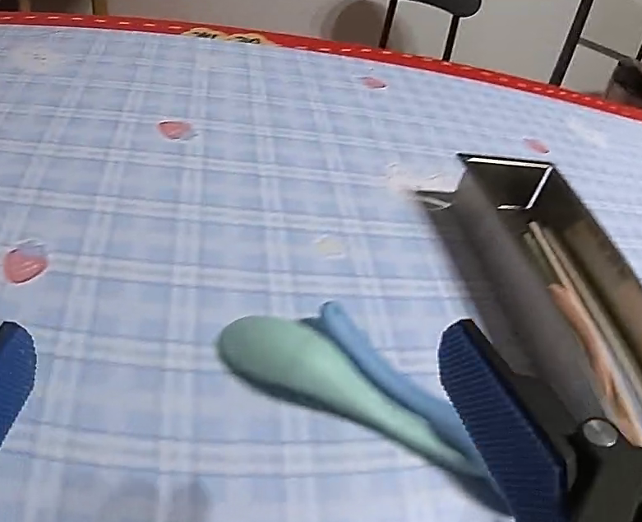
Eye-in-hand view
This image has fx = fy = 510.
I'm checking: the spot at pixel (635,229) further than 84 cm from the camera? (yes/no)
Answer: No.
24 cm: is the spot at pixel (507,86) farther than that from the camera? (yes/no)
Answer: Yes.
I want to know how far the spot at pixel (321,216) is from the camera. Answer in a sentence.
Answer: It's 32.1 cm away.
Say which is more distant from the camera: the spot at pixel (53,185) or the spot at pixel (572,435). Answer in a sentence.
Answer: The spot at pixel (53,185) is the more distant one.
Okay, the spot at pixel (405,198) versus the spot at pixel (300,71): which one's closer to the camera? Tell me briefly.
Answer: Closer: the spot at pixel (405,198)
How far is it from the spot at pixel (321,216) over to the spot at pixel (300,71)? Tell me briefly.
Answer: Close to 21.5 cm.
